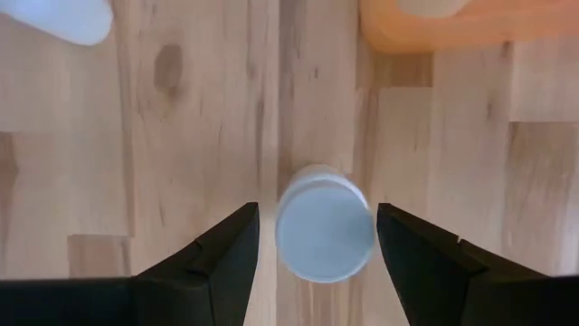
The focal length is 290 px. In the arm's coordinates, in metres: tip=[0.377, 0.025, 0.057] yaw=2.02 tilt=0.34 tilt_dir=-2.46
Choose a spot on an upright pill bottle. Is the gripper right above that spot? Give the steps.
Upright pill bottle: pixel (324, 226)
Going straight down, the gripper lands at: (322, 213)
Offset right in the picture ≈ 0.000 m
Offset up in the picture ≈ -0.004 m
Picture right, in the arm's axes = (cos(yaw), sin(yaw)) = (cos(2.02), sin(2.02)) = (-0.434, 0.901)
Picture up, in the arm's axes = (-sin(yaw), cos(yaw)) = (-0.901, -0.434)
Move = offset right × picture right + offset up × picture up = 0.000 × (-0.434, 0.901) + (-0.004) × (-0.901, -0.434) = (0.004, 0.002) m
Target = tip + move = (0.377, 0.025) + (0.004, 0.002) = (0.381, 0.027) m
Distance to move = √(0.004² + 0.002²) = 0.004 m
Lined up (within 0.02 m)? 0.004 < 0.02, so yes
